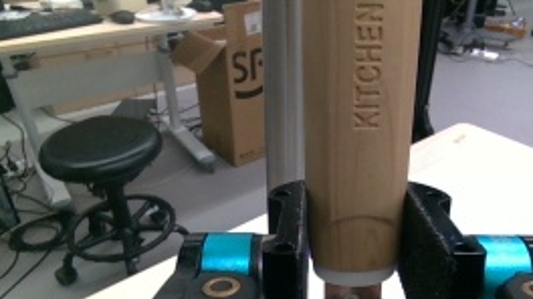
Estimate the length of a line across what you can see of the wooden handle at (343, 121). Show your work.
Actual span ≈ 2.2 cm
Opposite edges: (305, 121), (410, 121)
Apparent span = 410 - 305 = 105 px
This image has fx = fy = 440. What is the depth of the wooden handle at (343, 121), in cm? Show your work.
Depth = focal length × actual span / apparent span = 440 × 2.2 / 105 = 9.2 cm
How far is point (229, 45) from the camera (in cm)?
165.7
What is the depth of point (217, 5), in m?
1.674
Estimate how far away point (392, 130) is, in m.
0.090
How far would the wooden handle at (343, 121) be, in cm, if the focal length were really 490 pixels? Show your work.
Depth = focal length × actual span / apparent span = 490 × 2.2 / 105 = 10.3 cm
